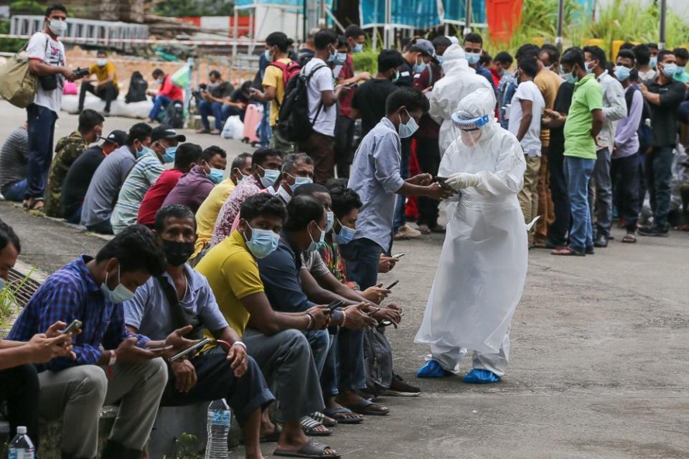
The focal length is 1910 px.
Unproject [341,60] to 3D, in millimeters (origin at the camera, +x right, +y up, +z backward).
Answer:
(-25, 1703, -19251)

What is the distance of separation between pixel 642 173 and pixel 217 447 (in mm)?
14099

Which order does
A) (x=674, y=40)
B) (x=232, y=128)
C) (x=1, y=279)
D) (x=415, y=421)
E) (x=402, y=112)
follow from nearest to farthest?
(x=1, y=279)
(x=415, y=421)
(x=402, y=112)
(x=674, y=40)
(x=232, y=128)

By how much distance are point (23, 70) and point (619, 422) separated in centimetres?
881

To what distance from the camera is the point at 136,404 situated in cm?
850

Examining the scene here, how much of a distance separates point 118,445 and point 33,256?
738 centimetres

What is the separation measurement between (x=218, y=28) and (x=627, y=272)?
4536 centimetres

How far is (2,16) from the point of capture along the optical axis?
57.8 m

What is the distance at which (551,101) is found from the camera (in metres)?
19.1

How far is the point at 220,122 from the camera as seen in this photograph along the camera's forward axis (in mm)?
36223

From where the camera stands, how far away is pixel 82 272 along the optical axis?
26.5ft

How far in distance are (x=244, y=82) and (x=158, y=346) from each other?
29489 mm

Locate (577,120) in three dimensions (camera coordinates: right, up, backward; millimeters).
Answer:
(2245, 1048, -18414)

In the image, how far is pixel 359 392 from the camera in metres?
11.3

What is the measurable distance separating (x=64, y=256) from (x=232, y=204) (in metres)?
3.94

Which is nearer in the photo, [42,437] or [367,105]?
[42,437]

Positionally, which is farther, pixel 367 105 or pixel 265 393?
pixel 367 105

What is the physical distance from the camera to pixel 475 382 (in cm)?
1241

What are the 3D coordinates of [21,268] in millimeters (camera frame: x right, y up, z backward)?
(-2461, -298, -14571)

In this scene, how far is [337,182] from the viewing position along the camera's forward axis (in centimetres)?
1184

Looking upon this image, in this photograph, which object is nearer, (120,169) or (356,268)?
(356,268)

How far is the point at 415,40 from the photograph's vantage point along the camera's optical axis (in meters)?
20.3

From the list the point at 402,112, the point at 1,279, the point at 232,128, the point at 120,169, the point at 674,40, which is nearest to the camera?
the point at 1,279
